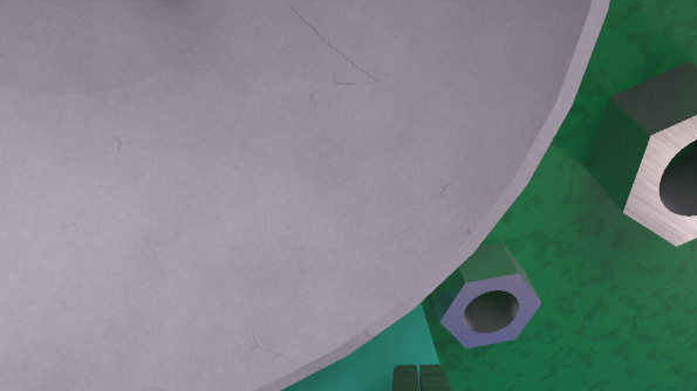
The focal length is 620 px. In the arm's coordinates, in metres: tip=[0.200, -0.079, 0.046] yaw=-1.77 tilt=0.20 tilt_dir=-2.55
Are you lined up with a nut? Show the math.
Nut: pixel (490, 308)
Where the gripper would land: (383, 241)
Error right in the picture ≈ 0.032 m
Error up in the picture ≈ -0.025 m
Picture right, in the arm's axes = (cos(yaw), sin(yaw)) = (cos(-1.77), sin(-1.77)) = (-0.198, -0.980)
Picture up, in the arm's axes = (-sin(yaw), cos(yaw)) = (0.980, -0.198)
Move = error right × picture right + error up × picture up = 0.032 × (-0.198, -0.980) + (-0.025) × (0.980, -0.198) = (-0.031, -0.026) m
Target = tip + move = (0.200, -0.079) + (-0.031, -0.026) = (0.169, -0.105) m
Distance to move = √((-0.031)² + (-0.026)²) = 0.040 m
Lined up (within 0.02 m)? 0.040 ≥ 0.02, so no
